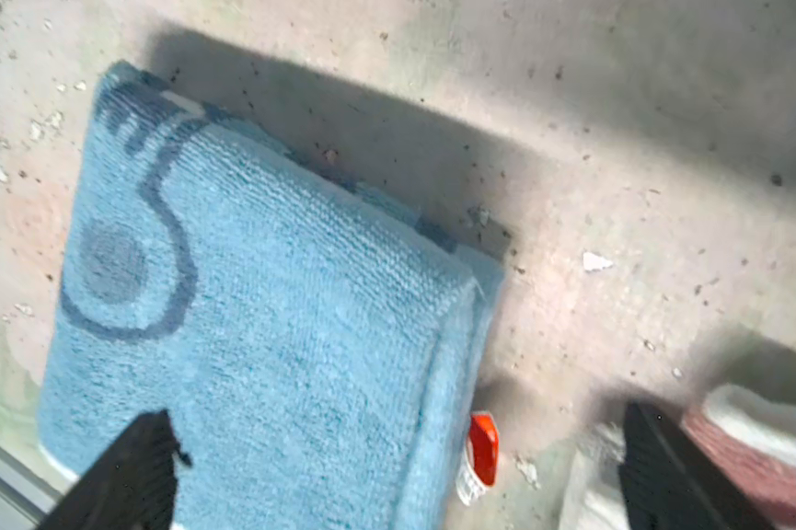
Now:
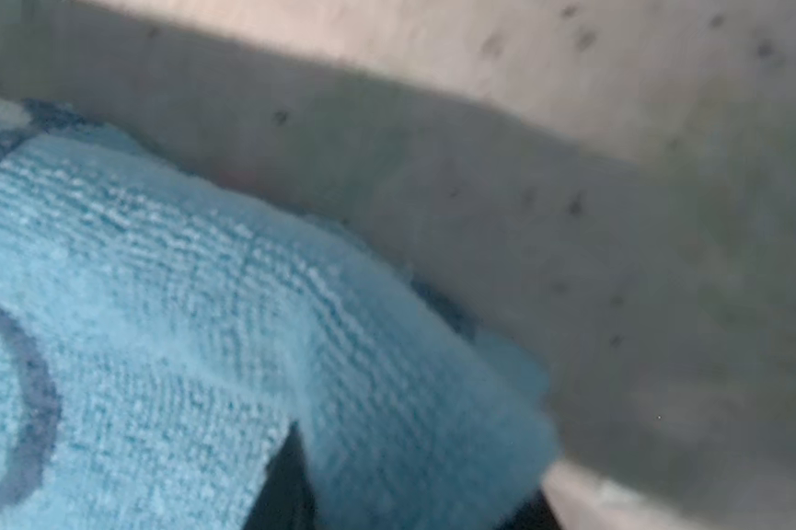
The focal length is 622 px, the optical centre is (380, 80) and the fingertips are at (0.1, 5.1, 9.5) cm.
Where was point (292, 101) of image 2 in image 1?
[390, 26]
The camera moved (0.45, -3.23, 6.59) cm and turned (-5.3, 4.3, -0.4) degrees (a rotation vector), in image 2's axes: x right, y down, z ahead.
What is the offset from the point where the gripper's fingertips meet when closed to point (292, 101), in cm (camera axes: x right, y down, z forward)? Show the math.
Same point in image 1: (390, 26)
Lens distortion: small
Corrected for the turn = (390, 26) rotated by (5.3, -4.3, 0.4) degrees = (344, -33)
Shift in y = -33 − 101 = -134 px
Pixels from centre = -33 − 80 = -113 px
Depth = (focal length × move down − pixels from centre × move ahead) ÷ shift = (622 × (-3.23) − (-113) × 6.59) ÷ (-134) = (-2009.06 − (-744.67)) ÷ (-134) = -1264.39 ÷ (-134) = 9.4 cm
Right of the camera = (x − centre x) × depth ÷ focal length = (292 − 380) × 9.4 ÷ 622 = -1.3 cm
Down from the camera = (y − centre y) × depth ÷ focal length = (101 − 80) × 9.4 ÷ 622 = 0.3 cm
Offset = (right, down, depth) − fingertips = (-1.3, 0.3, 9.4) − (0.1, 5.1, 9.5) = (-1.4, -4.8, -0.1) cm
Between the fingers? no
